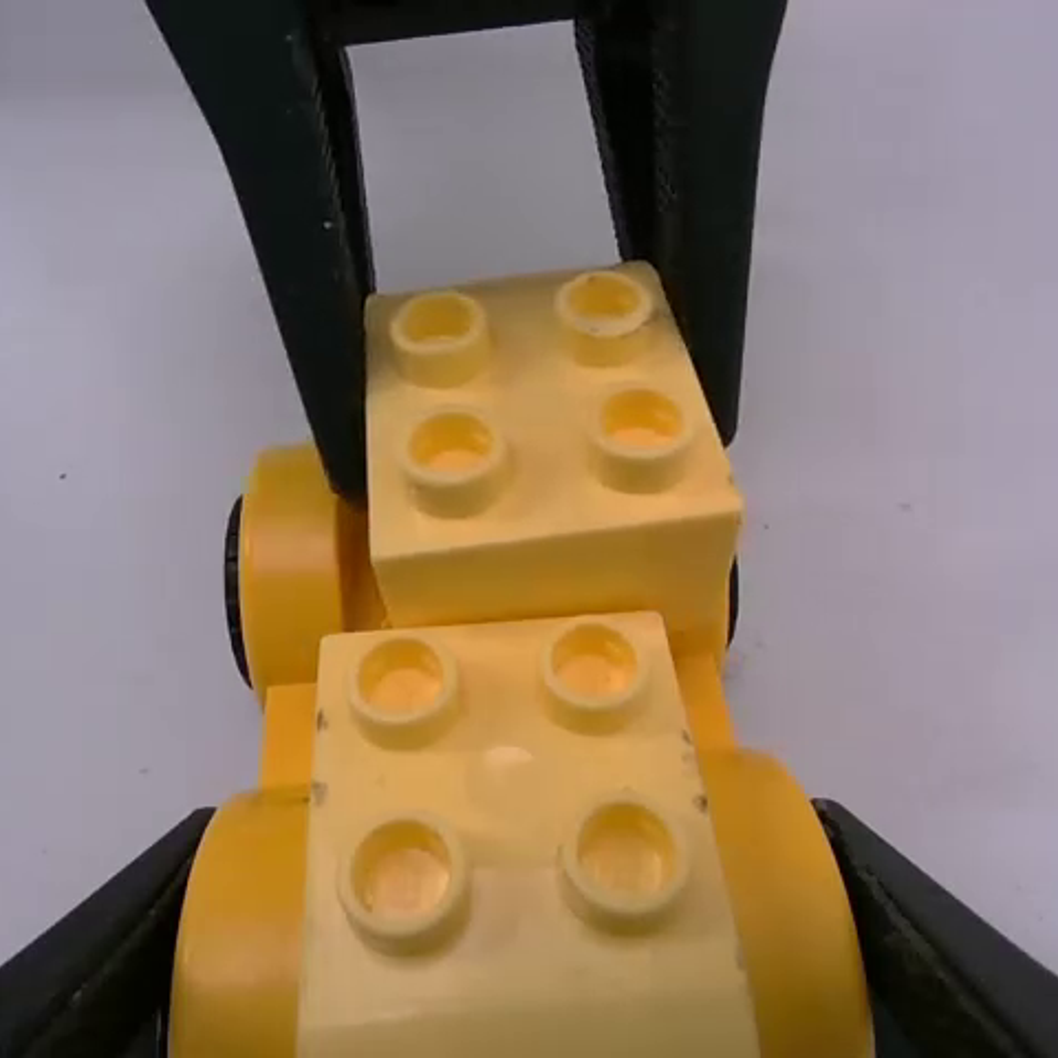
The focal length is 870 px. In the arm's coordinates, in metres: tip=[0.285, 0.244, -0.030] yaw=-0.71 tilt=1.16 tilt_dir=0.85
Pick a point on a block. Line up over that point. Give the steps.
Block: at (516, 898)
Spot straight below the gripper: (513, 856)
Offset right in the image ~ 0.000 m
Offset up in the image ~ -0.013 m
Image right, in the arm's axes = (cos(yaw), sin(yaw)) = (cos(-0.71), sin(-0.71)) = (0.758, -0.652)
Image up, in the arm's axes = (-sin(yaw), cos(yaw)) = (0.652, 0.758)
Move = offset right * image right + offset up * image up = 0.000 * (0.758, -0.652) + (-0.013) * (0.652, 0.758) = (-0.008, -0.010) m
New position = tip + move = (0.285, 0.244) + (-0.008, -0.010) = (0.277, 0.234) m
Length of the move = sqrt((-0.008)**2 + (-0.010)**2) = 0.013 m
Already lined up (within 0.02 m)? 0.013 < 0.02, so yes
